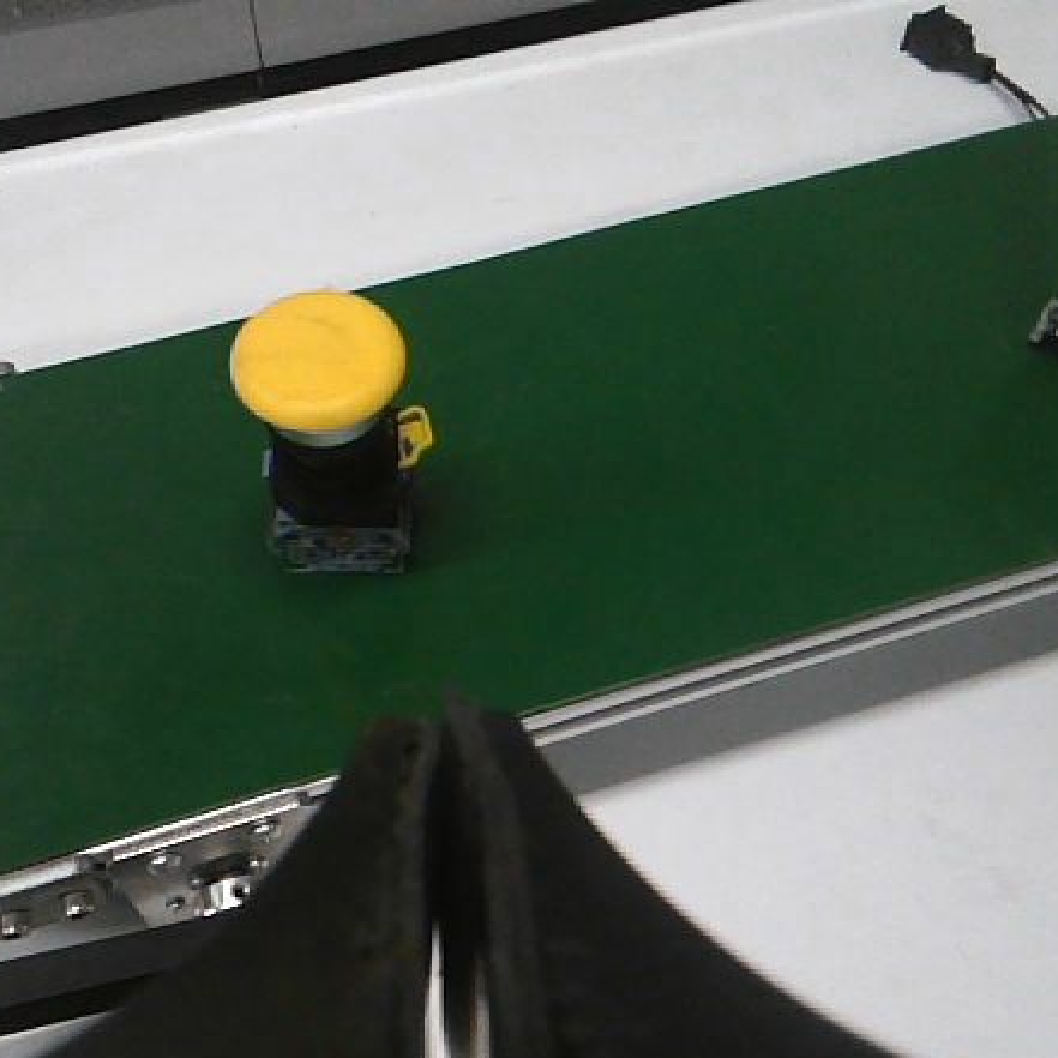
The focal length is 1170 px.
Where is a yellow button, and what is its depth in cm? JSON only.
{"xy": [317, 361], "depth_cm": 24.2}
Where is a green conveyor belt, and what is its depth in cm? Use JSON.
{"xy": [744, 421], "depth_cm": 33.3}
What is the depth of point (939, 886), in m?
0.332
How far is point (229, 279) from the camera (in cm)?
46.3
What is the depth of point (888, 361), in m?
0.343
